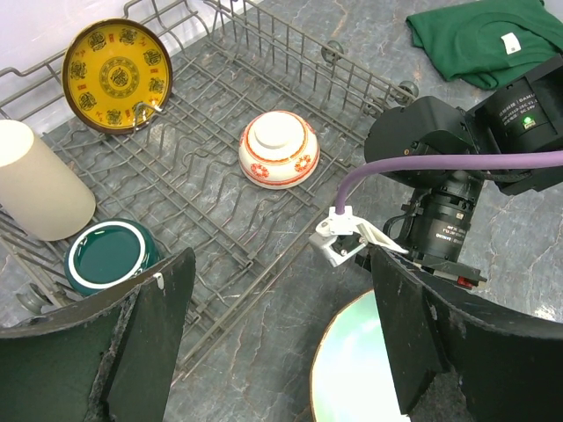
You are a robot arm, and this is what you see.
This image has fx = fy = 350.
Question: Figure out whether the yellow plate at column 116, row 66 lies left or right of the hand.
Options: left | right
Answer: left

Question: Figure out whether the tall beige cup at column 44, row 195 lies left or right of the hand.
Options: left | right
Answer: left

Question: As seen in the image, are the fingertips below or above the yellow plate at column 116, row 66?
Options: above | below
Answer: below

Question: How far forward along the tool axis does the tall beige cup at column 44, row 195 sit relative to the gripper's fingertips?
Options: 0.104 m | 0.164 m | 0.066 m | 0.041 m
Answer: 0.164 m

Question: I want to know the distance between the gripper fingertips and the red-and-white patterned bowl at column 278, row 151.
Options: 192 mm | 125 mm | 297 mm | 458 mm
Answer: 297 mm

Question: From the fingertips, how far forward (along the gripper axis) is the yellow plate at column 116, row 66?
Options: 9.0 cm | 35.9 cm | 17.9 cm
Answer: 35.9 cm

